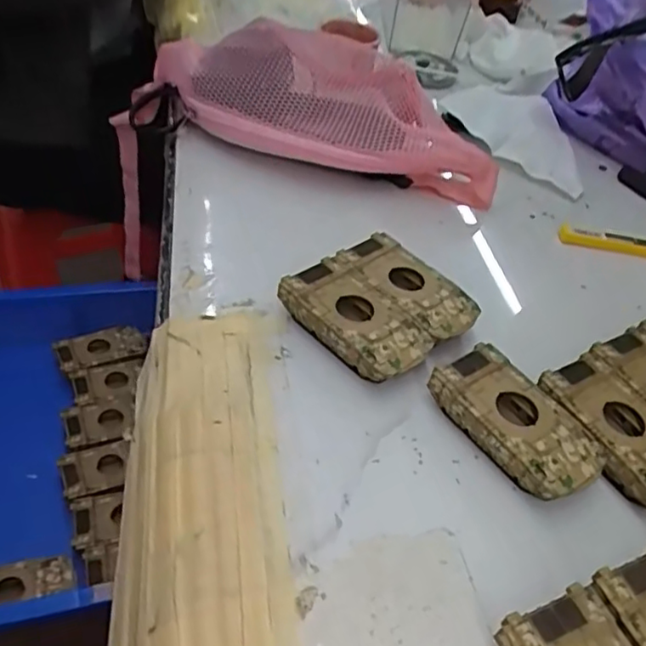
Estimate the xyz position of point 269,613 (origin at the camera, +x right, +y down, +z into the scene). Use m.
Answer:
(-0.023, 0.126, 0.271)

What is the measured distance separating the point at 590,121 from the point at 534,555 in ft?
1.607

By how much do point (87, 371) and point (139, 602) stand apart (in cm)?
46.5

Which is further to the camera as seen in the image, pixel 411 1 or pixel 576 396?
pixel 411 1

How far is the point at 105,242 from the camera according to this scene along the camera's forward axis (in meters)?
1.244

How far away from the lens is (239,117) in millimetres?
526

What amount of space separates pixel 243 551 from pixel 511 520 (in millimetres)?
140

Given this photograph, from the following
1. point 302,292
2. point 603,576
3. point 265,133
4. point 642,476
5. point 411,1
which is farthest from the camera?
point 411,1

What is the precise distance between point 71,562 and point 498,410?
40.8 centimetres

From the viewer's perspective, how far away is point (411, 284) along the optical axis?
43.0cm

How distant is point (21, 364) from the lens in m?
0.701

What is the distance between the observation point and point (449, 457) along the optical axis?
1.147 feet

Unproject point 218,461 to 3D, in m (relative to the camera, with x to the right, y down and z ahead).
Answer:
(-0.053, 0.070, 0.318)

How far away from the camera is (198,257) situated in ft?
1.385

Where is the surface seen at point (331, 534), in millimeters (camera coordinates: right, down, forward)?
(4, 104, 307)

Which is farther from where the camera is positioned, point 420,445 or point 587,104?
point 587,104

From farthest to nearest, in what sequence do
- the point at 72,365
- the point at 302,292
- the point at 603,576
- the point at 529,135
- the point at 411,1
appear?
the point at 411,1
the point at 72,365
the point at 529,135
the point at 302,292
the point at 603,576

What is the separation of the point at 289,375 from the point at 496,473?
0.131 m

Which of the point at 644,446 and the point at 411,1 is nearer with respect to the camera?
the point at 644,446

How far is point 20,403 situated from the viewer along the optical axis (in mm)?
720

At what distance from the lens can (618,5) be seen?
0.632 meters

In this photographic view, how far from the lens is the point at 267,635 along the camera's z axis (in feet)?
0.865

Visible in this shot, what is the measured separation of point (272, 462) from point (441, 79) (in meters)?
0.563
